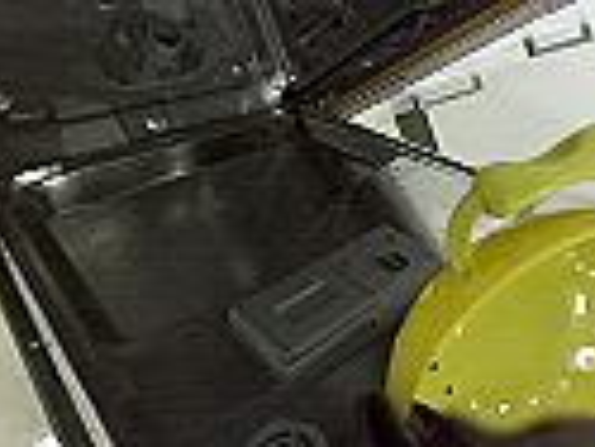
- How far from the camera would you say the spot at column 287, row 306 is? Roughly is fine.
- From the lens, the spot at column 287, row 306 is about 14 inches away.
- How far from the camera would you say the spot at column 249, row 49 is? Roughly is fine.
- From the lens, the spot at column 249, row 49 is about 32 inches away.
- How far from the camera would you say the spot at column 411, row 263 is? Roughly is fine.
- From the lens, the spot at column 411, row 263 is about 16 inches away.
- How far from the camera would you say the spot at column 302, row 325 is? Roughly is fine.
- From the lens, the spot at column 302, row 325 is about 14 inches away.
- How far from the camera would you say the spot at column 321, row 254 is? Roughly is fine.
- From the lens, the spot at column 321, row 254 is about 18 inches away.
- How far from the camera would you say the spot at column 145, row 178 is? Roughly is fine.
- From the lens, the spot at column 145, row 178 is about 25 inches away.
